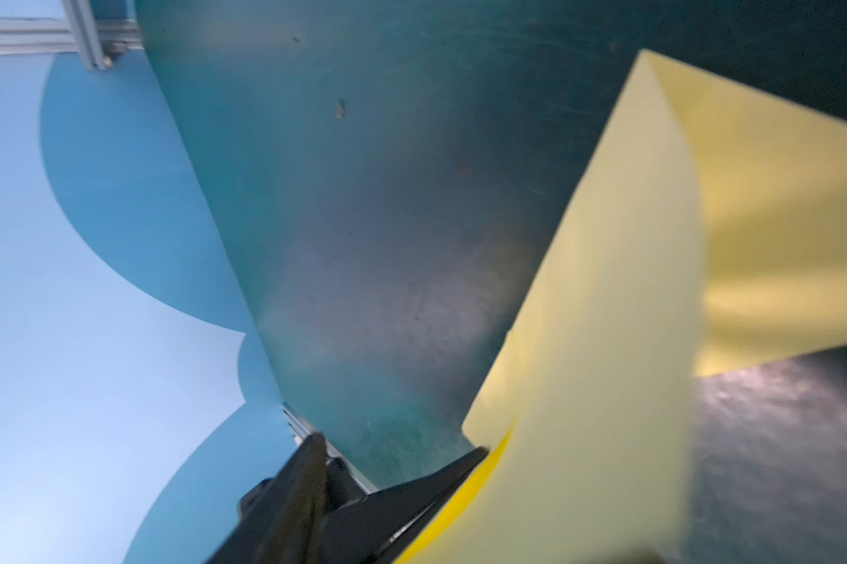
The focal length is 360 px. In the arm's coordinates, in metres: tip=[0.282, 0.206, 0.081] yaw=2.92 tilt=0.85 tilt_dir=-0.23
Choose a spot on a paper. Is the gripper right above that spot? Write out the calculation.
Paper: at (805, 214)
Spot straight below the gripper: (546, 338)
Gap right in the picture ≈ 0.049 m
Gap up in the picture ≈ 0.060 m
Picture right, in the arm's axes = (cos(yaw), sin(yaw)) = (cos(2.92), sin(2.92)) = (-0.976, 0.220)
Picture up, in the arm's axes = (-sin(yaw), cos(yaw)) = (-0.220, -0.976)
Move = gap right × picture right + gap up × picture up = 0.049 × (-0.976, 0.220) + 0.060 × (-0.220, -0.976) = (-0.061, -0.048) m
Target = tip + move = (0.282, 0.206) + (-0.061, -0.048) = (0.221, 0.158) m
Distance to move = √((-0.061)² + (-0.048)²) = 0.078 m
Lined up (within 0.02 m)? 0.078 ≥ 0.02, so no
